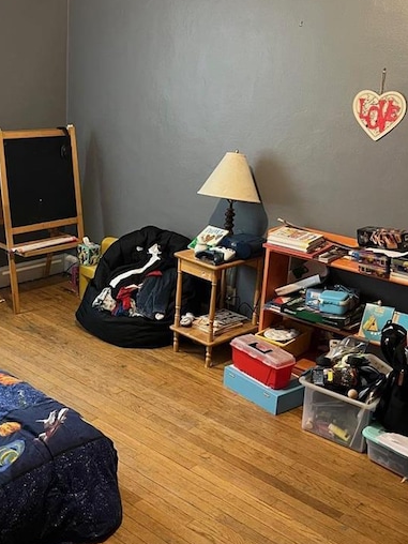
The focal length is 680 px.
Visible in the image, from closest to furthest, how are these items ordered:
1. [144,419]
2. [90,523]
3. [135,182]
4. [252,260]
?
[90,523] → [144,419] → [252,260] → [135,182]

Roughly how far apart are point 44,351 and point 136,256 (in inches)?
33.4

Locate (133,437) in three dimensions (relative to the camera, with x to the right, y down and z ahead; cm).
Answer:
(-31, 71, 296)

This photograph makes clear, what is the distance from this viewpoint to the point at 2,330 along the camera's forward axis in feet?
12.8

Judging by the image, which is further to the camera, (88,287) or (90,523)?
(88,287)

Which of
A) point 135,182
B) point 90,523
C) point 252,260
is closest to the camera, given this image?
point 90,523

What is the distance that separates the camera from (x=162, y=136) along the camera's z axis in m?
4.17

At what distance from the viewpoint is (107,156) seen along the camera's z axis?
451 cm

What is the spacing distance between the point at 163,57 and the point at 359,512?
275cm

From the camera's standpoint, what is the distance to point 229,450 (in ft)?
9.65

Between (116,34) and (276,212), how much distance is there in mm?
1626

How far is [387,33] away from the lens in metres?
3.17

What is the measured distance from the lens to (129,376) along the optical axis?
11.4 feet

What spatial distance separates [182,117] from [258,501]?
7.56 ft

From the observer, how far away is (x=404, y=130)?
321 centimetres

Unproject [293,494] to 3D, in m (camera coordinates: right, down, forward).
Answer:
(0.34, 0.85, 2.69)

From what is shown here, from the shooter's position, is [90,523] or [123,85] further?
[123,85]

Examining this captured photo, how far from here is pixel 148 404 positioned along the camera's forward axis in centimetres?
323

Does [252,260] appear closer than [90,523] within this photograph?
No

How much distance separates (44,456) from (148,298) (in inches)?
66.8

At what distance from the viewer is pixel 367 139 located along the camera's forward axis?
333 cm

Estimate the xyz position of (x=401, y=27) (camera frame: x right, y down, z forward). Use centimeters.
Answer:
(90, -112, 312)

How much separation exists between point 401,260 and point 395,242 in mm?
138
